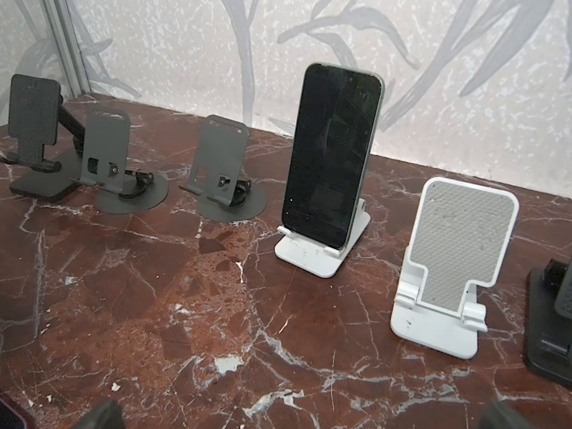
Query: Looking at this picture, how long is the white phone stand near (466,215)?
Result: About 12.2 cm
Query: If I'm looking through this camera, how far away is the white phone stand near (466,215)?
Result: About 26.6 cm
